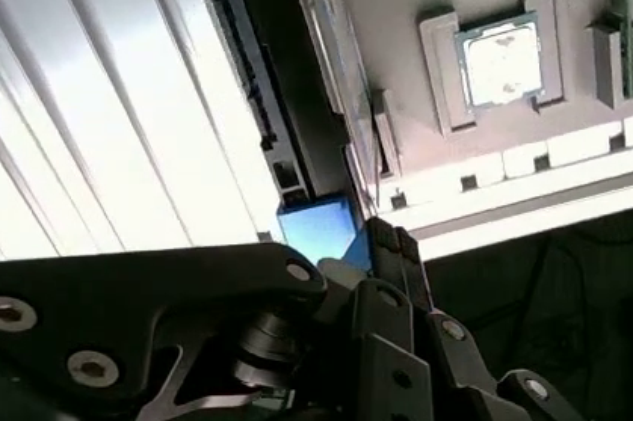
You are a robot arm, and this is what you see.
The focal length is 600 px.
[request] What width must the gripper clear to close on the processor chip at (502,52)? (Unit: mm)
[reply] Maybe 36mm.
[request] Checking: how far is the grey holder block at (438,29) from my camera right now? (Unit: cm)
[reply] Close to 27.0cm.
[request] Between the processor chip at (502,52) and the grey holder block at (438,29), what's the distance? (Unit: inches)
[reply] Best guess: 1.2in.
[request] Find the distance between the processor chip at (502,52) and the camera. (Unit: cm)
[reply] Maybe 27.3cm.
